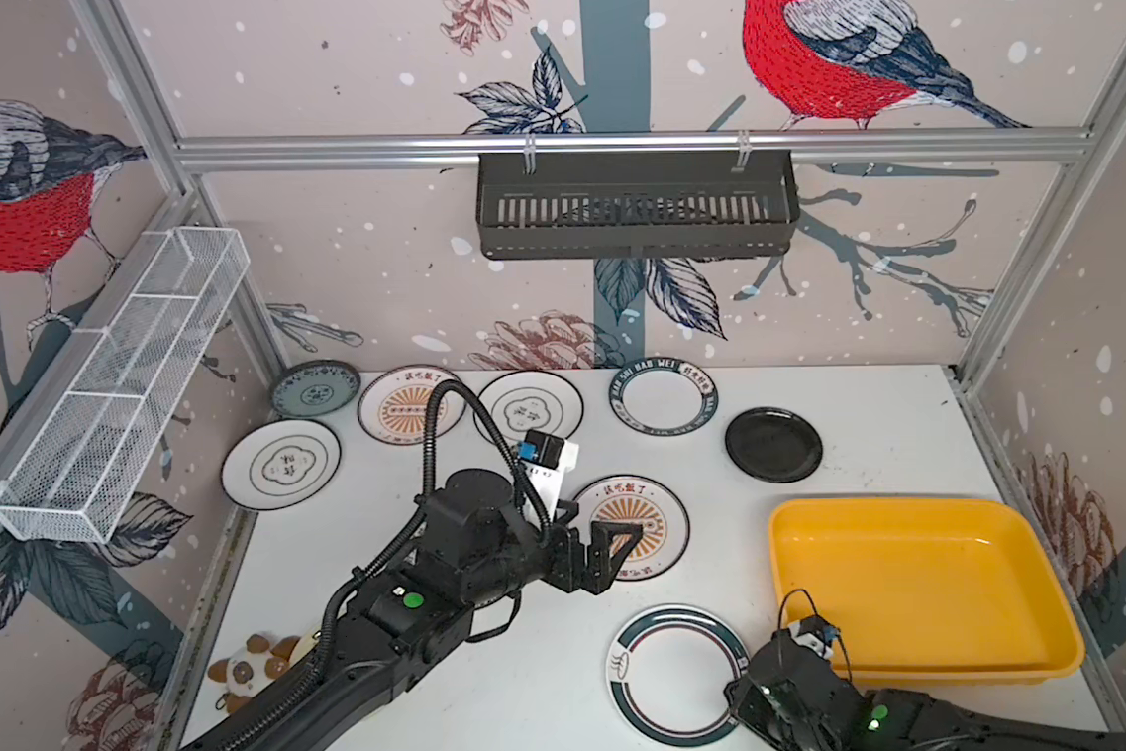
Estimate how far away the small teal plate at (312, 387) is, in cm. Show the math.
Edges: (270, 403), (355, 371)
True span ≈ 14.6 cm
Apparent span = √((355 − 270)² + (403 − 371)²) = 91 px
Focal length ≈ 720 px
Depth = focal length × true span / apparent span = 720 × 14.6 / 91 = 115.5 cm
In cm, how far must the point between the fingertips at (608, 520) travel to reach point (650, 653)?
24.0
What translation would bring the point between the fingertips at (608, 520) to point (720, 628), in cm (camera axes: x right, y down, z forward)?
14.6, 15.4, 14.9
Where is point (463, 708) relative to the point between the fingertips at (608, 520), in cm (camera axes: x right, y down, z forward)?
-17.4, 24.4, 11.8
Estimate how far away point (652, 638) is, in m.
0.921
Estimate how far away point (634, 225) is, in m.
1.062
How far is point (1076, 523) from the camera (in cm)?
99.9
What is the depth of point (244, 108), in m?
0.912
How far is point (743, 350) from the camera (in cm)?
123.7
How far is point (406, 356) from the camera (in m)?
1.246
